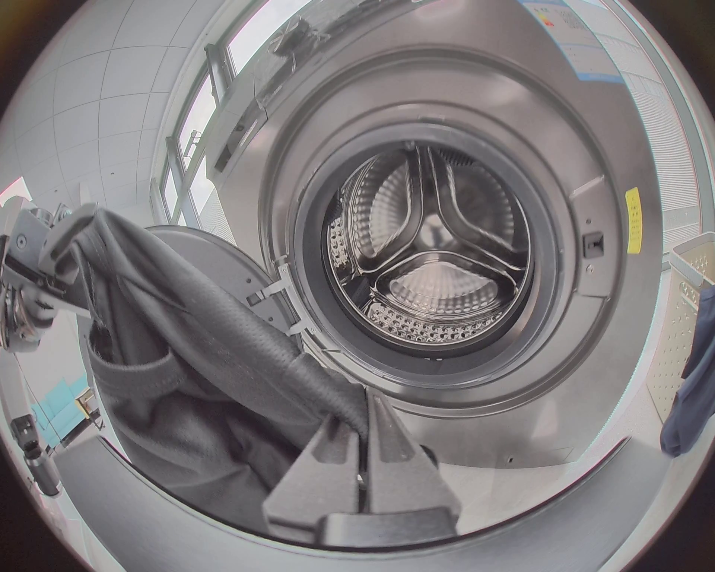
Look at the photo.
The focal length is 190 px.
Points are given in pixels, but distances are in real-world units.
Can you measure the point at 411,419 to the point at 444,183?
48.6 centimetres.
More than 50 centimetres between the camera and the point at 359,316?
No.
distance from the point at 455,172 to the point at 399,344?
38.1 centimetres.
